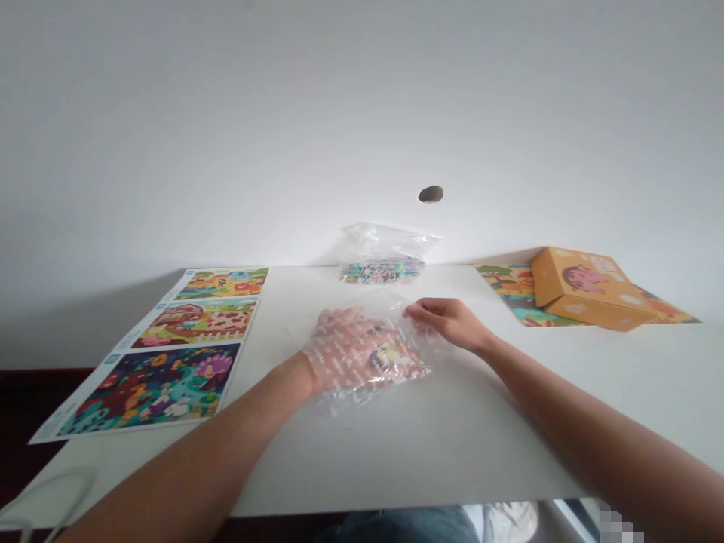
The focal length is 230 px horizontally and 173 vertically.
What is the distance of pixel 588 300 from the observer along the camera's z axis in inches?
14.15

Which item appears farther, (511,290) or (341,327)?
(511,290)

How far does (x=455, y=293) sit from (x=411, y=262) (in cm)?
12.1

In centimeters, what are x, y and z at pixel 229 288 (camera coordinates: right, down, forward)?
(-26.0, 4.4, 46.8)

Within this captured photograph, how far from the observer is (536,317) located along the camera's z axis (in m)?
0.40

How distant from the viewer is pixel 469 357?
31.1 cm

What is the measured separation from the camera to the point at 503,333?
0.37 metres

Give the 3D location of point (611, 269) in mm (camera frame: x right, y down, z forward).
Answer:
(472, -6, 434)

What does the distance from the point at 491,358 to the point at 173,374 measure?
39.7 centimetres

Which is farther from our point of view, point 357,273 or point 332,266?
point 332,266

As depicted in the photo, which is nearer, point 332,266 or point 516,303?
point 516,303

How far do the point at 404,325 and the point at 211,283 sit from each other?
1.333ft

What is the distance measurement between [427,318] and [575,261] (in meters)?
0.39

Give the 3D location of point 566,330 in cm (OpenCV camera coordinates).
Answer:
(33.3, 12.6, 37.8)

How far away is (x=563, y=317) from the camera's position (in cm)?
39.4

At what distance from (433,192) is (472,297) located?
0.887ft

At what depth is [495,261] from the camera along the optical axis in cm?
55.2

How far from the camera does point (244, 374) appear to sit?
30.9cm

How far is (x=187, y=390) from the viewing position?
293 millimetres

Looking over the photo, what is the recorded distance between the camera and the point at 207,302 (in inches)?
16.89

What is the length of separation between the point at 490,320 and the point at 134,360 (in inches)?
21.06
